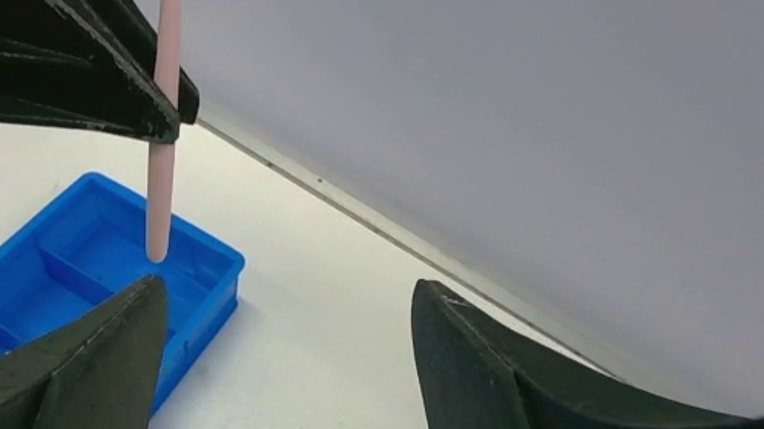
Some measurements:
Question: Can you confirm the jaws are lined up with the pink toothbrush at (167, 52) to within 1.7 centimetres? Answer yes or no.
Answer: no

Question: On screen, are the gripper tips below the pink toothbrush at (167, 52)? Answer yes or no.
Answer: yes

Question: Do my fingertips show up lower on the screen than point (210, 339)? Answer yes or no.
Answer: no

